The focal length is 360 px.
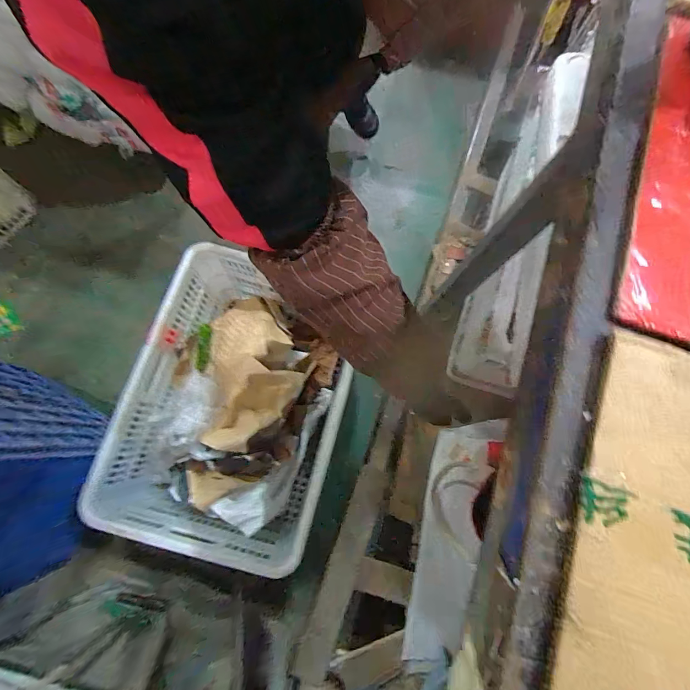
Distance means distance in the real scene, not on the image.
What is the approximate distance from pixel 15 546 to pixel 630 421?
0.960 meters

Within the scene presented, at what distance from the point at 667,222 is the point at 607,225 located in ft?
0.130

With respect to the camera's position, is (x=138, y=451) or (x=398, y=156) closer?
(x=138, y=451)

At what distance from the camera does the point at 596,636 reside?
0.603ft

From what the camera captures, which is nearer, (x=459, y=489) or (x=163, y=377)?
(x=459, y=489)

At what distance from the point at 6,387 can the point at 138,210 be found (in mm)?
751

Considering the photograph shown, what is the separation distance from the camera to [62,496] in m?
0.767

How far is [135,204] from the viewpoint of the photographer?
1.211 metres

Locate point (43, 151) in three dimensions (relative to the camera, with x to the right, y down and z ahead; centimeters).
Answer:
(-88.6, -56.7, 105.5)

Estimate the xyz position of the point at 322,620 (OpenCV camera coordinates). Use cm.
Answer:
(-4.1, 51.2, 66.8)

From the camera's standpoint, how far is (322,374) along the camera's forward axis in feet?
2.944

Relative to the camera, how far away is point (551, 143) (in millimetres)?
592

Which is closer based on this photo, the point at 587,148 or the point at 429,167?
the point at 587,148

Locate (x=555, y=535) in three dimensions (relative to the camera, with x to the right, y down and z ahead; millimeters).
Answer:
(120, 109, 204)

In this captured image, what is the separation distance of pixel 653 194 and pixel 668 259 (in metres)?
0.053

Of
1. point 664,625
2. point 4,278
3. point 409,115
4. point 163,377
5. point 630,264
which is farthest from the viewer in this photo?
point 409,115

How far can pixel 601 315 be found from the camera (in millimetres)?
241

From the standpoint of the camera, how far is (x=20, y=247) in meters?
1.144

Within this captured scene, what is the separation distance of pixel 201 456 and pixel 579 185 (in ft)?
2.539

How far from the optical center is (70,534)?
0.822 m

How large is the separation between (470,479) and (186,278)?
745mm

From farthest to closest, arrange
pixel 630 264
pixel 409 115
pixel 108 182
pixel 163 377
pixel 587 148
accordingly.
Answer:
pixel 409 115
pixel 108 182
pixel 163 377
pixel 587 148
pixel 630 264

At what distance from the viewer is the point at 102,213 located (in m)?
1.240
